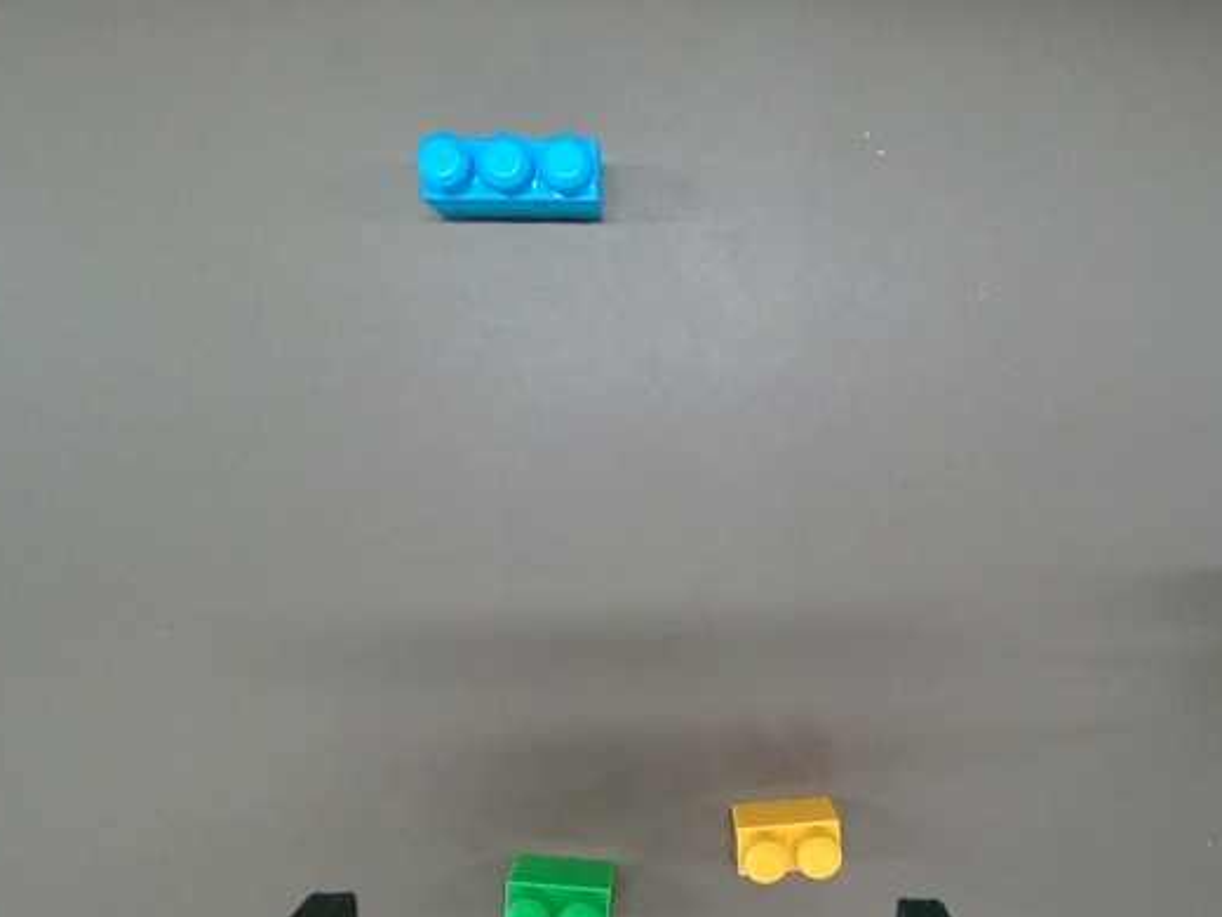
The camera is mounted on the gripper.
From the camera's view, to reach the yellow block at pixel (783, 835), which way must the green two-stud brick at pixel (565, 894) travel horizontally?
right
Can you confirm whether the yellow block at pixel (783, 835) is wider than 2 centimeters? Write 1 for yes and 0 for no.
1
